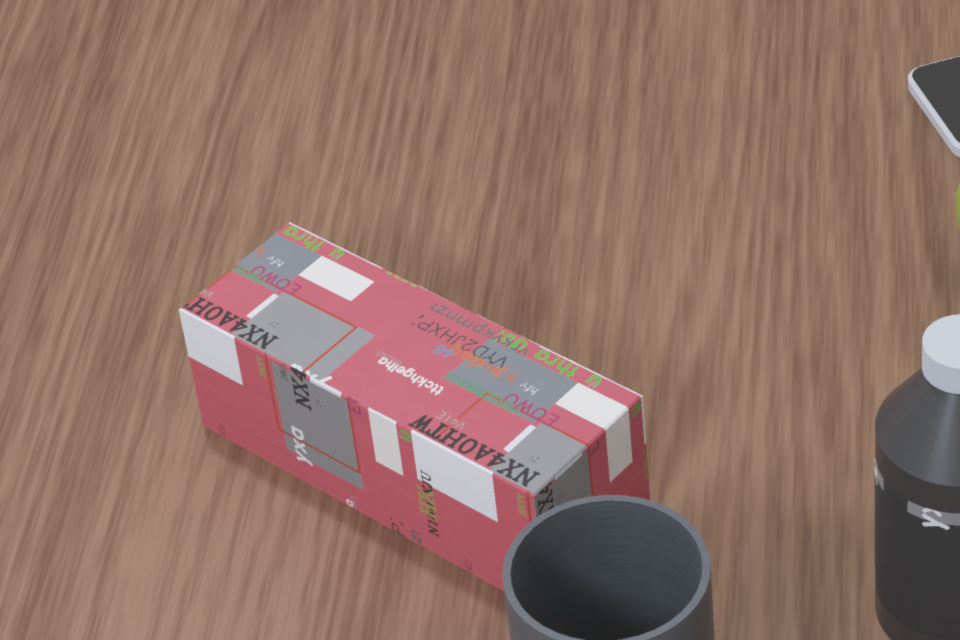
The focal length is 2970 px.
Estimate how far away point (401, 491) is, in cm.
123.7
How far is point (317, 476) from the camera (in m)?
1.28
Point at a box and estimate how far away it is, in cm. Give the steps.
Position in the image: (405, 400)
Edges: (361, 511), (462, 307)
Span in pixels = sqrt((462 - 361)^2 + (511 - 307)^2) = 228 px
Actual span: about 9.8 cm
Distance from the camera = focal length * actual span / span in pixels = 2970 * 9.8 / 228 = 127.7 cm
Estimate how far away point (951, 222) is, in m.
1.38
